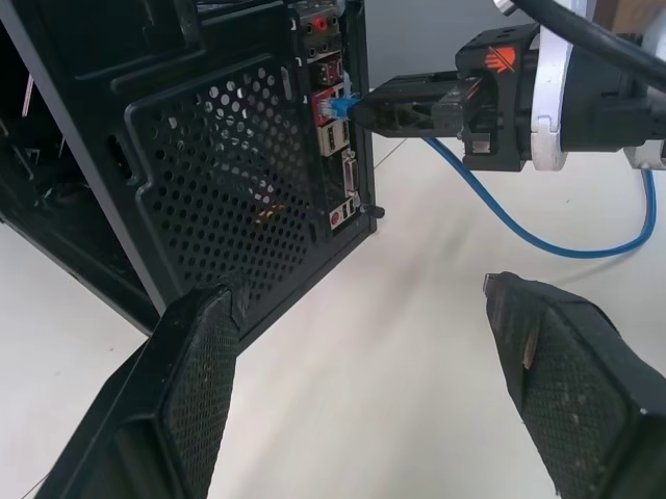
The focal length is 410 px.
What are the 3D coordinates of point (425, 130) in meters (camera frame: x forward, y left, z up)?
(0.198, -0.044, 0.059)

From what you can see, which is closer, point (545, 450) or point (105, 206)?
point (545, 450)

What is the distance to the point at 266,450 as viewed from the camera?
0.689ft

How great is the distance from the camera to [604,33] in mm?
114

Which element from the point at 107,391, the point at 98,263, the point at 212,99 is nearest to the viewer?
the point at 107,391

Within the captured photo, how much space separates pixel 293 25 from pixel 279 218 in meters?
0.11

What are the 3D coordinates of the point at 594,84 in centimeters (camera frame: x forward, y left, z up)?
(15.5, -10.0, 6.4)

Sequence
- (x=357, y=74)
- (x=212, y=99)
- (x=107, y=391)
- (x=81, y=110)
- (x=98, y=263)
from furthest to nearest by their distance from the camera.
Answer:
(x=98, y=263) → (x=357, y=74) → (x=212, y=99) → (x=81, y=110) → (x=107, y=391)

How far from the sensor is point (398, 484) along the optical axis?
190 millimetres

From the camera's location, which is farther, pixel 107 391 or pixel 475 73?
pixel 475 73

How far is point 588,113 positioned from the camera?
160mm

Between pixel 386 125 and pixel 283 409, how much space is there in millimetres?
167

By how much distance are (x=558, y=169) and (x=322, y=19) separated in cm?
14.9

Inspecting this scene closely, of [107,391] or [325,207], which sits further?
[325,207]

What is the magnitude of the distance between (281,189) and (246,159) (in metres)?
0.03

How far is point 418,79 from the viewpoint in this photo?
220 mm

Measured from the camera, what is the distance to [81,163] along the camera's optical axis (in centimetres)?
16.1

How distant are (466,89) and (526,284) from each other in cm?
11.2

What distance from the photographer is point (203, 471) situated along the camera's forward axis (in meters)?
0.07

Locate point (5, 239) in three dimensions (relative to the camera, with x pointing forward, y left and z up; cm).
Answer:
(40.0, 32.5, 1.2)

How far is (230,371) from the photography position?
9.0 centimetres

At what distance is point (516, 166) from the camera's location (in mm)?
180

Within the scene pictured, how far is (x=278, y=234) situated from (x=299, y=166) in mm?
44
